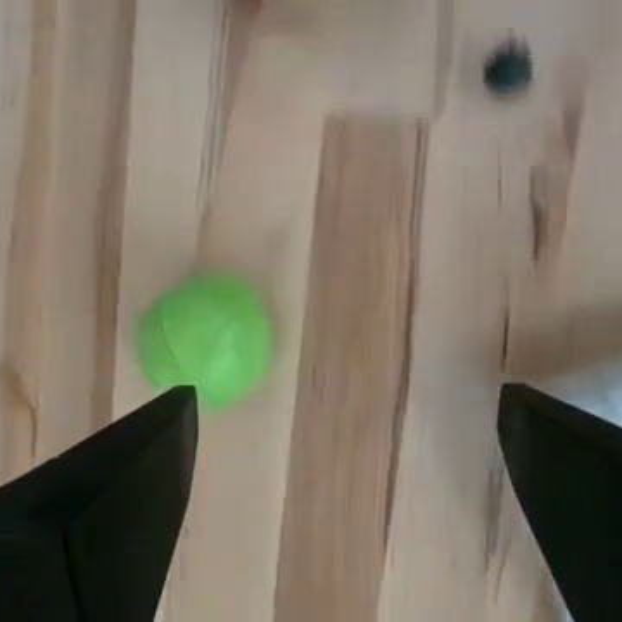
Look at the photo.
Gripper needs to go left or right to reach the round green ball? left
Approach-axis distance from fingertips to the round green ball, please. 83 millimetres
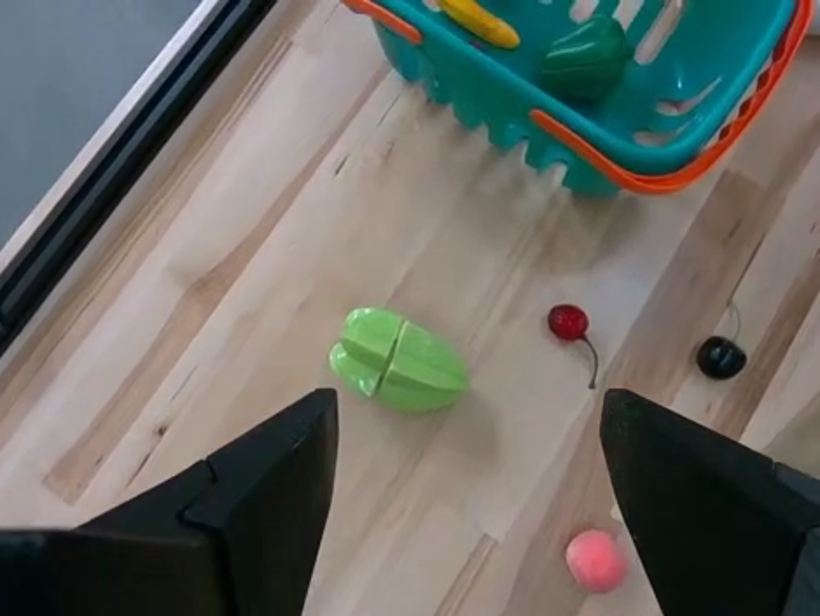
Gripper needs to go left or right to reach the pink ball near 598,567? right
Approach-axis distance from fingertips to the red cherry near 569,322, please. 222 millimetres
